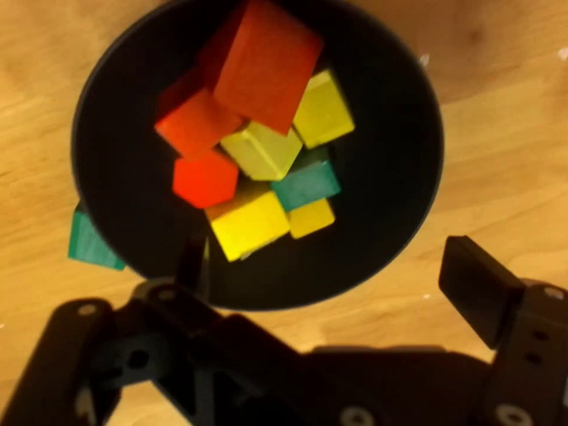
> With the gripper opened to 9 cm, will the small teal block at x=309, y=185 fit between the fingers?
yep
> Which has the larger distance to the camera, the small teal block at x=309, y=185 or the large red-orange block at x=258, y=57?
The small teal block, I'd say.
